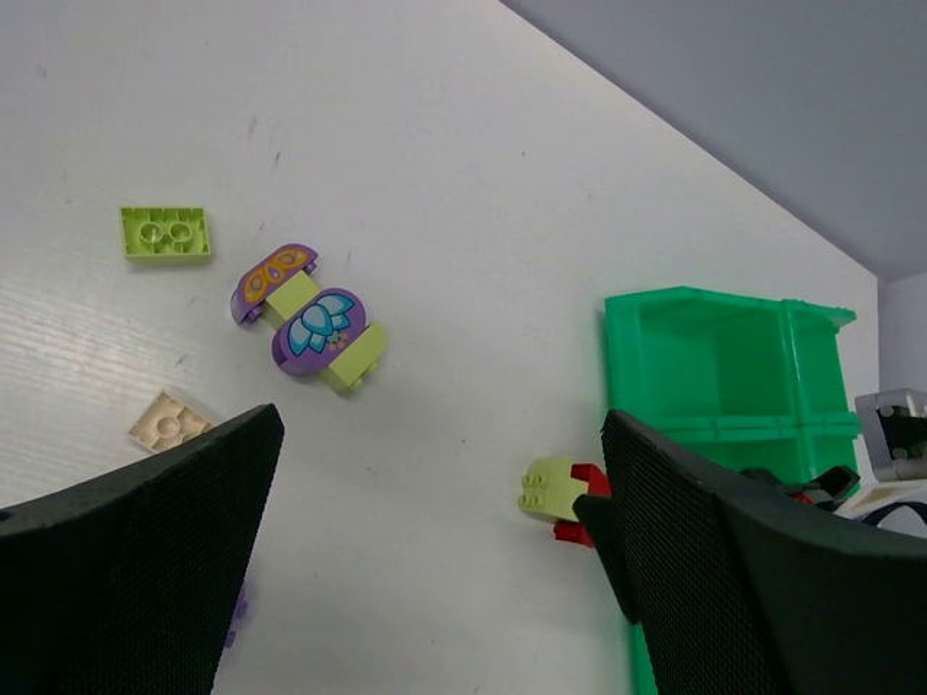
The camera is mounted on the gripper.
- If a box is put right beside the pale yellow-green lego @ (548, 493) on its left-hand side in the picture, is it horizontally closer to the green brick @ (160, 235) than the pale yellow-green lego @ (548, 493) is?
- Yes.
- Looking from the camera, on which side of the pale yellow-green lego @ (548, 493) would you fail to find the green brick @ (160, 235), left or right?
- Right.
